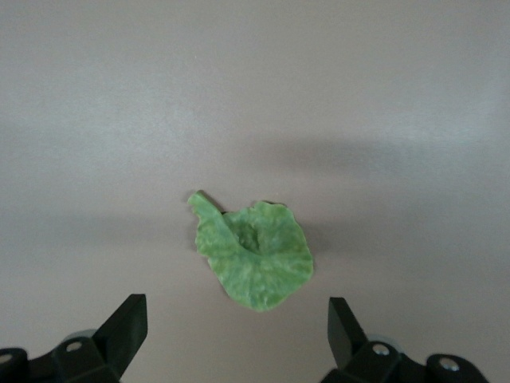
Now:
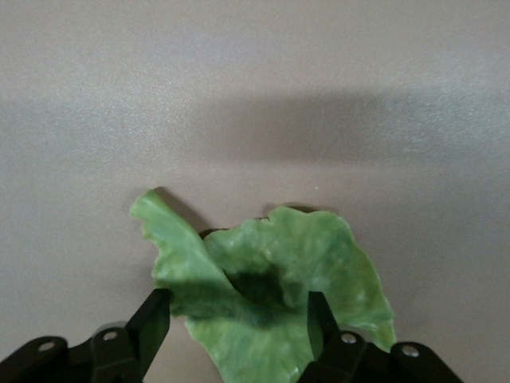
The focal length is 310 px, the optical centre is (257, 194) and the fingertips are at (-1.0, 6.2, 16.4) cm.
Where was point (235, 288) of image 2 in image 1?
[236, 241]
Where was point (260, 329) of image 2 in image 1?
[247, 263]
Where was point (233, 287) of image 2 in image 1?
[235, 240]
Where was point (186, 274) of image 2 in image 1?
[213, 231]
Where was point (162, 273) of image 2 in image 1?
[201, 231]
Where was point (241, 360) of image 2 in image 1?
[235, 279]
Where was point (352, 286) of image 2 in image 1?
[292, 242]
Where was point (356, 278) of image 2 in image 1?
[294, 239]
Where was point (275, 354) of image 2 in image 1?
[253, 277]
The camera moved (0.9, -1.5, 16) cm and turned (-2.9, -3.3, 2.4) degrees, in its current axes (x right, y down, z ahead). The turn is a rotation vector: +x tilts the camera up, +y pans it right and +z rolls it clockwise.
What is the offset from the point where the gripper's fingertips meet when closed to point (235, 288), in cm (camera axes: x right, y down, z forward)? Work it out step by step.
In image 1: (236, 241)
Lens distortion: small
With the camera's turn undone = (236, 241) rotated by (2.9, 3.3, -2.4) degrees = (256, 225)
Shift in y = 225 - 288 = -63 px
Pixels from centre = 225 - 194 = 31 px
Depth = (focal length * move down - pixels from centre * move ahead) / shift = (310 * (-1.5) - 31 * 16) / (-63) = (-465 - 496) / (-63) = -961 / (-63) = 15.3 cm
Right of the camera = (x - centre x) * depth / focal length = (235 - 257) * 15.3 / 310 = -1.1 cm
Down from the camera = (y - centre y) * depth / focal length = (288 - 194) * 15.3 / 310 = 4.6 cm
Offset = (right, down, depth) - fingertips = (-1.1, 4.6, 15.3) - (-1.0, 6.2, 16.4) = (-0.1, -1.6, -1.1) cm
Between the fingers? maybe
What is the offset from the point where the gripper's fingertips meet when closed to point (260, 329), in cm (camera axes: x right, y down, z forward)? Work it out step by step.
In image 1: (247, 263)
Lens distortion: small
With the camera's turn undone = (247, 263) rotated by (2.9, 3.3, -2.4) degrees = (267, 247)
Shift in y = 247 - 329 = -82 px
Pixels from centre = 247 - 194 = 53 px
Depth = (focal length * move down - pixels from centre * move ahead) / shift = (310 * (-1.5) - 53 * 16) / (-82) = (-465 - 848) / (-82) = -1313 / (-82) = 16.0 cm
Right of the camera = (x - centre x) * depth / focal length = (260 - 257) * 16.0 / 310 = 0.2 cm
Down from the camera = (y - centre y) * depth / focal length = (329 - 194) * 16.0 / 310 = 7.0 cm
Offset = (right, down, depth) - fingertips = (0.2, 7.0, 16.0) - (-1.0, 6.2, 16.4) = (1.2, 0.8, -0.4) cm
Between the fingers? yes
